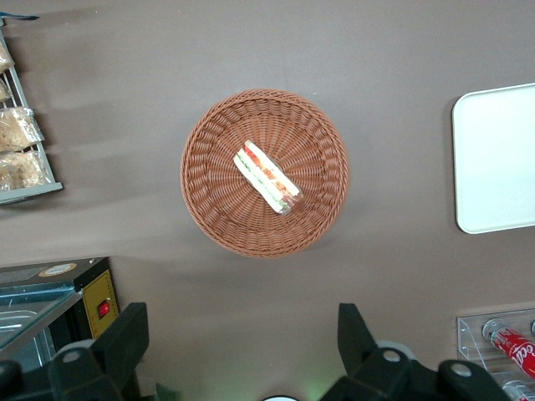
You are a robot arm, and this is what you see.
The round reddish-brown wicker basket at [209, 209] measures 0.292m across.
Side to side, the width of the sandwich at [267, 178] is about 0.052m.
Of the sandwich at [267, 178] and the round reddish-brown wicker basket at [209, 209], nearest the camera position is the sandwich.
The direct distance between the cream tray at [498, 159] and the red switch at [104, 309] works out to 0.801m.
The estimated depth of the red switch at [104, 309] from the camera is 0.621m.
